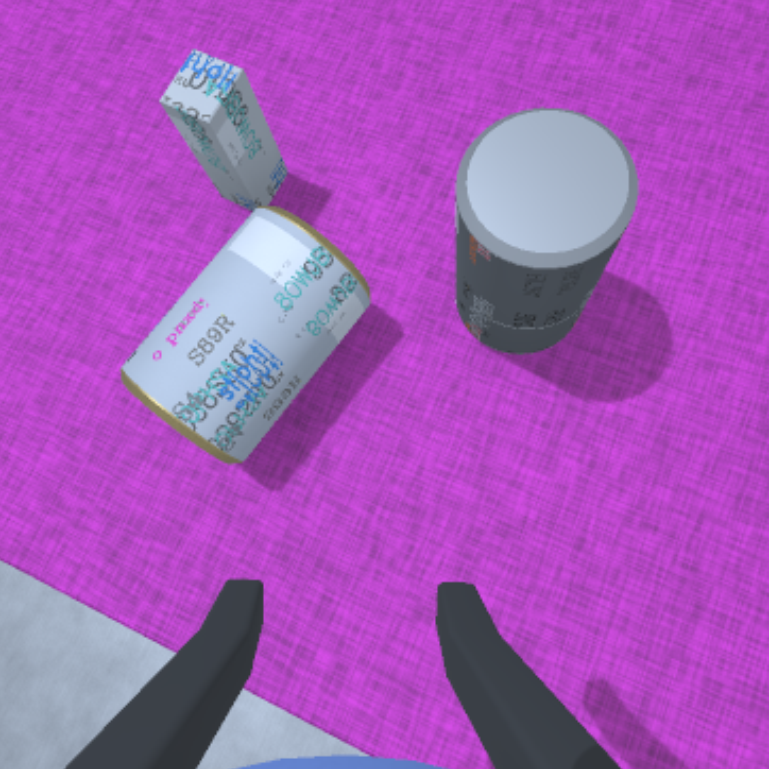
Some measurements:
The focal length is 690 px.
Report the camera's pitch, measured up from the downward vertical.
14°
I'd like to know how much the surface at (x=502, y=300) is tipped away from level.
90°
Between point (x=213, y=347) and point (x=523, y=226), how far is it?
14.2 centimeters
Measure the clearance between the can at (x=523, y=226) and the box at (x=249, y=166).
11.9 centimeters
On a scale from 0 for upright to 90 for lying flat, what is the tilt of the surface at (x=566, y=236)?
90°
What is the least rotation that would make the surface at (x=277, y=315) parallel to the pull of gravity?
60°
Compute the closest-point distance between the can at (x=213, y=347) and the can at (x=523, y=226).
4.2 centimeters
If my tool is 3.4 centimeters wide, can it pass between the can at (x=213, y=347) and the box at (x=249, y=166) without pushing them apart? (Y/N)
N
